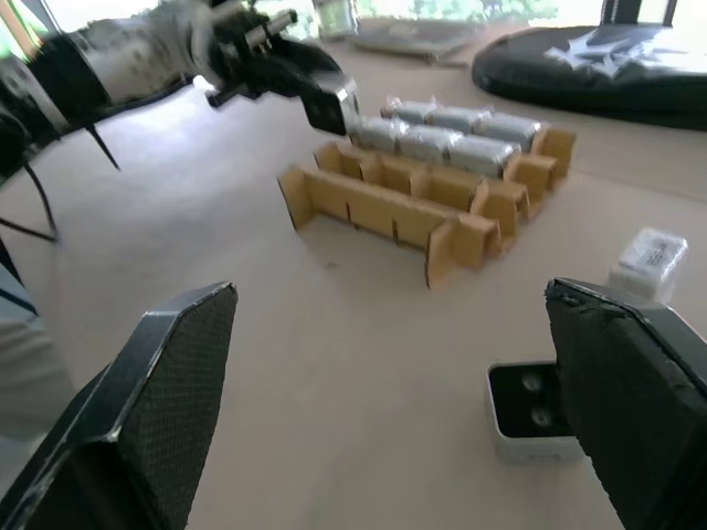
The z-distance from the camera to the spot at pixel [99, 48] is 359 mm.
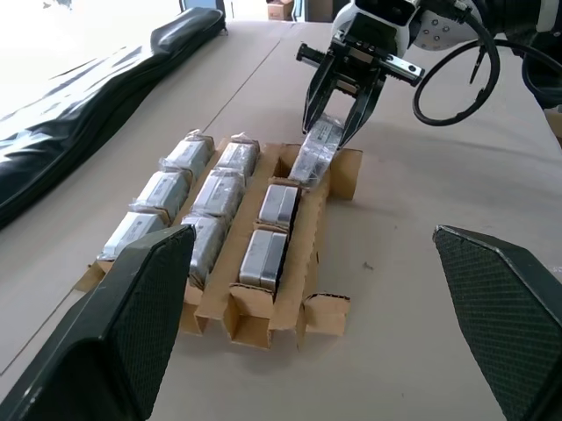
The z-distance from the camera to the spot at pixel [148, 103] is 458 mm.
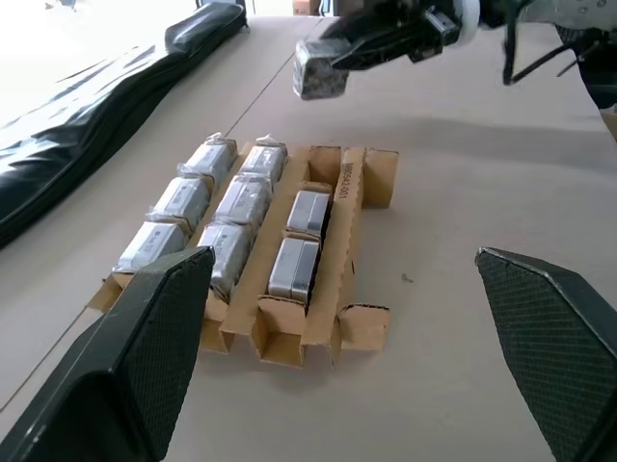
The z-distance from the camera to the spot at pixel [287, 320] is 210 mm.
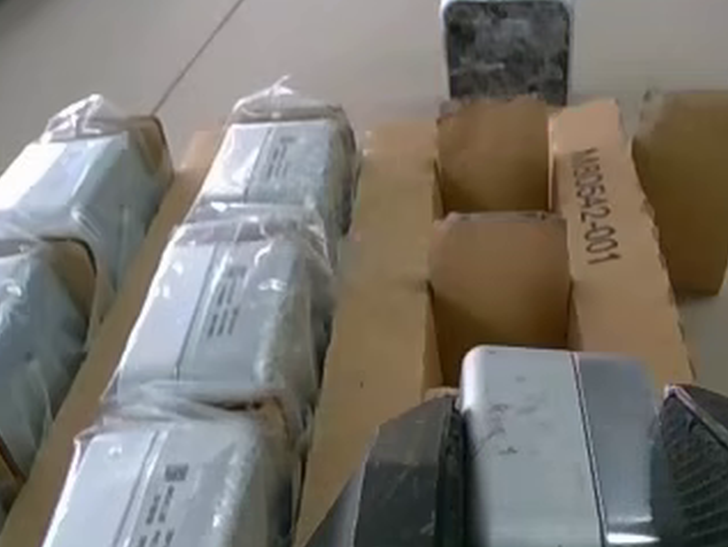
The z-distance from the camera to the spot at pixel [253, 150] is 189 mm.
